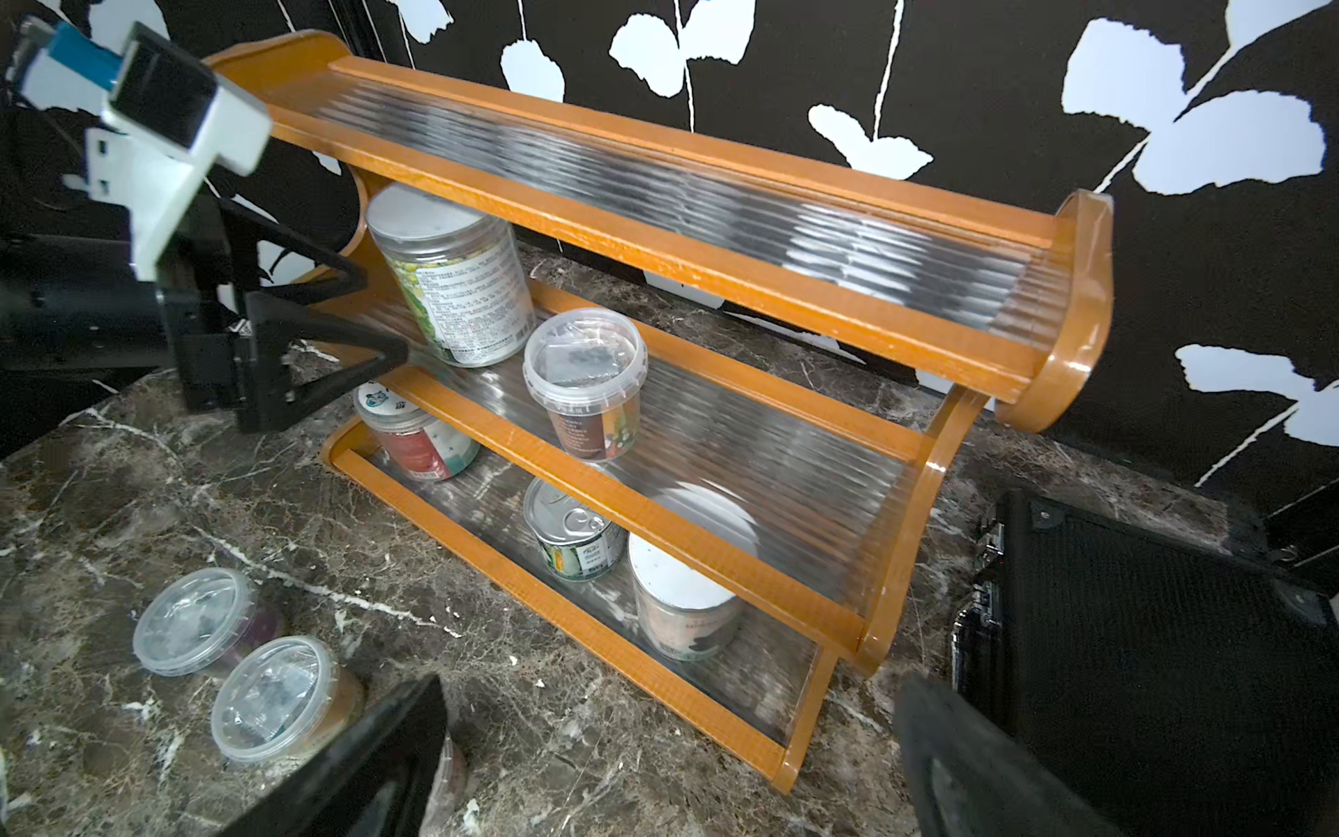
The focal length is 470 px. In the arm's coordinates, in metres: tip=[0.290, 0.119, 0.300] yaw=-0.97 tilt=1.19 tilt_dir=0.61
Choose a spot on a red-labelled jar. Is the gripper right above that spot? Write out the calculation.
Red-labelled jar: pixel (416, 441)
Where the gripper would land: (671, 821)
Gap right in the image ≈ -0.224 m
Gap up in the image ≈ 0.238 m
Image right, in the arm's axes = (cos(yaw), sin(yaw)) = (cos(-0.97), sin(-0.97)) = (0.565, -0.825)
Image up, in the arm's axes = (-sin(yaw), cos(yaw)) = (0.825, 0.565)
Move = gap right * image right + gap up * image up = -0.224 * (0.565, -0.825) + 0.238 * (0.825, 0.565) = (0.070, 0.319) m
Target = tip + move = (0.290, 0.119) + (0.070, 0.319) = (0.360, 0.438) m
Length of the move = sqrt(0.070^2 + 0.319^2) = 0.327 m
Lined up (within 0.02 m)? 0.327 >= 0.02, so no
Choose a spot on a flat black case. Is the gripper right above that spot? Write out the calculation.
Flat black case: pixel (1131, 653)
Where the gripper would land: (671, 821)
Gap right in the image ≈ 0.306 m
Gap up in the image ≈ 0.081 m
Image right, in the arm's axes = (cos(yaw), sin(yaw)) = (cos(-0.97), sin(-0.97)) = (0.565, -0.825)
Image up, in the arm's axes = (-sin(yaw), cos(yaw)) = (0.825, 0.565)
Move = gap right * image right + gap up * image up = 0.306 * (0.565, -0.825) + 0.081 * (0.825, 0.565) = (0.240, -0.207) m
Target = tip + move = (0.290, 0.119) + (0.240, -0.207) = (0.530, -0.088) m
Length of the move = sqrt(0.240^2 + (-0.207)^2) = 0.317 m
Lined up (within 0.02 m)? 0.317 >= 0.02, so no
